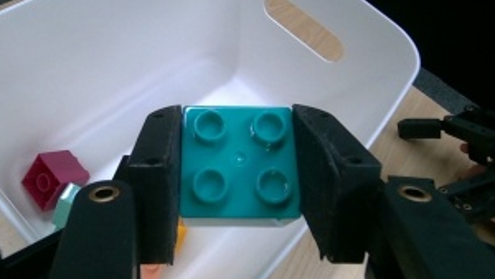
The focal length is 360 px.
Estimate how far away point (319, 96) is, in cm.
32.6
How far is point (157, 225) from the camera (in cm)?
7.7
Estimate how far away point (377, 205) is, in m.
0.072
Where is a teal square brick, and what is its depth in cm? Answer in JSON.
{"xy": [238, 189], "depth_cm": 9.6}
